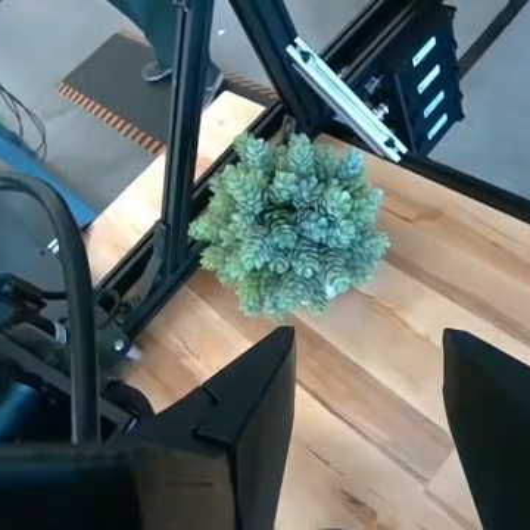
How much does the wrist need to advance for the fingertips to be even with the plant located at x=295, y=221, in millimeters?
218 mm or so.
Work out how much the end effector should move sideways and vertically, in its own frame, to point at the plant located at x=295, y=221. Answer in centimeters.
The gripper should go 3.7 cm left and 2.4 cm down.
